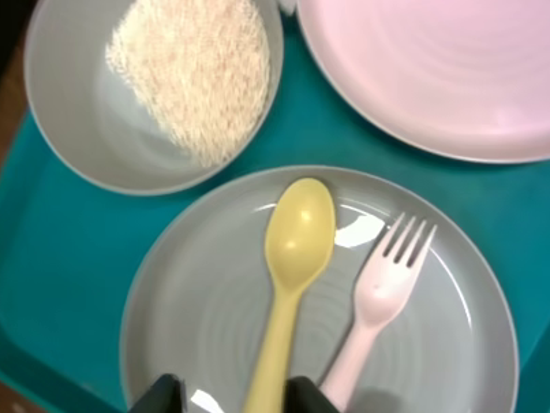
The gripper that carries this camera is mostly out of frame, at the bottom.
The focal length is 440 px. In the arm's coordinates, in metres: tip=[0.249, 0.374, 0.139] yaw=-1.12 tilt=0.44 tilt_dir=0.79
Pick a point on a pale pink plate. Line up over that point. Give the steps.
Pale pink plate: pixel (498, 75)
Where the gripper would land: (273, 299)
Error right in the image ≈ 0.106 m
Error up in the image ≈ 0.110 m
Image right, in the arm's axes = (cos(yaw), sin(yaw)) = (cos(-1.12), sin(-1.12)) = (0.436, -0.900)
Image up, in the arm's axes = (-sin(yaw), cos(yaw)) = (0.900, 0.436)
Move = error right × image right + error up × image up = 0.106 × (0.436, -0.900) + 0.110 × (0.900, 0.436) = (0.145, -0.047) m
Target = tip + move = (0.249, 0.374) + (0.145, -0.047) = (0.394, 0.327) m
Distance to move = √(0.145² + (-0.047)²) = 0.152 m
Lined up already (within 0.02 m)? 0.152 ≥ 0.02, so no
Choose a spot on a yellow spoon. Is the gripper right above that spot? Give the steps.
Yellow spoon: pixel (300, 230)
Where the gripper would land: (273, 299)
Error right in the image ≈ 0.013 m
Error up in the image ≈ 0.035 m
Image right, in the arm's axes = (cos(yaw), sin(yaw)) = (cos(-1.12), sin(-1.12)) = (0.436, -0.900)
Image up, in the arm's axes = (-sin(yaw), cos(yaw)) = (0.900, 0.436)
Move = error right × image right + error up × image up = 0.013 × (0.436, -0.900) + 0.035 × (0.900, 0.436) = (0.037, 0.004) m
Target = tip + move = (0.249, 0.374) + (0.037, 0.004) = (0.286, 0.378) m
Distance to move = √(0.037² + 0.004²) = 0.037 m
Lined up (within 0.02 m)? 0.037 ≥ 0.02, so no
